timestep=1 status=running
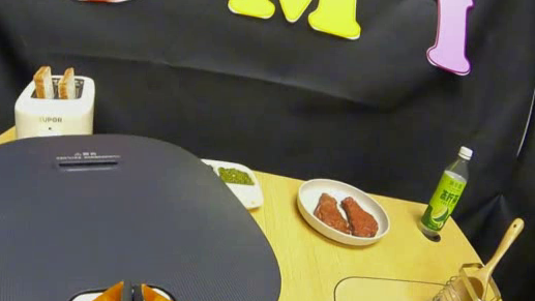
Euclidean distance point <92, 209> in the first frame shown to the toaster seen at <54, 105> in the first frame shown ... 30 cm.
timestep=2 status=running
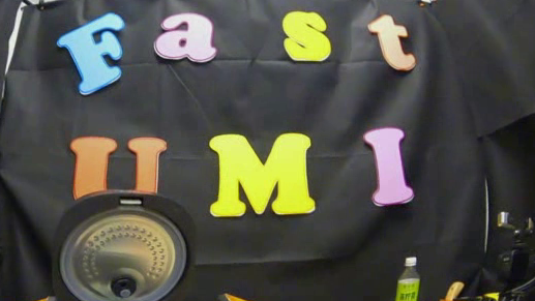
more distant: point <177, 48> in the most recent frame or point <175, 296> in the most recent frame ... Point <177, 48> in the most recent frame.
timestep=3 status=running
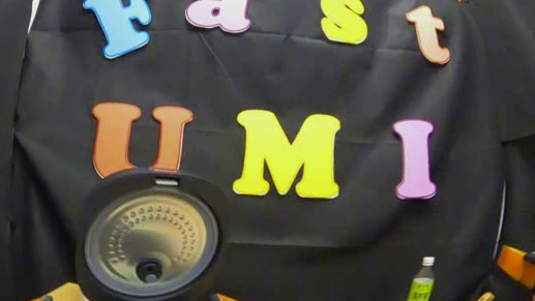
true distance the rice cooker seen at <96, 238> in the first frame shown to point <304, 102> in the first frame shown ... 66 cm.
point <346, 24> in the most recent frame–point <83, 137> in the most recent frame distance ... 96 cm.
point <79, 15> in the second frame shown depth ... 105 cm.
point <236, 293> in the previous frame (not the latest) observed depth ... 88 cm.
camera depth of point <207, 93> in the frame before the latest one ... 104 cm.
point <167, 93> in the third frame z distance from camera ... 94 cm.
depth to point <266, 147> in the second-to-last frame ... 103 cm.
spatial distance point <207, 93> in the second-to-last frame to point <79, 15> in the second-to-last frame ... 66 cm.
